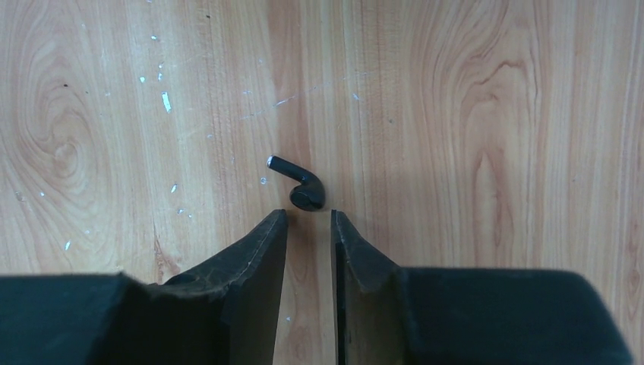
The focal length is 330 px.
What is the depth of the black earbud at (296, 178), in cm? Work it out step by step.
True size ≈ 2.7 cm
Edge pixels: (285, 160), (318, 210)
Size in the image = √((318 − 285)² + (210 − 160)²) = 60 px
Depth = focal length × true size / size in the image = 330 × 2.7 / 60 = 14.9 cm
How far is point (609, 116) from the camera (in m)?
0.160
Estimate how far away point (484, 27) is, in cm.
14.9
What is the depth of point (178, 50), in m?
0.139
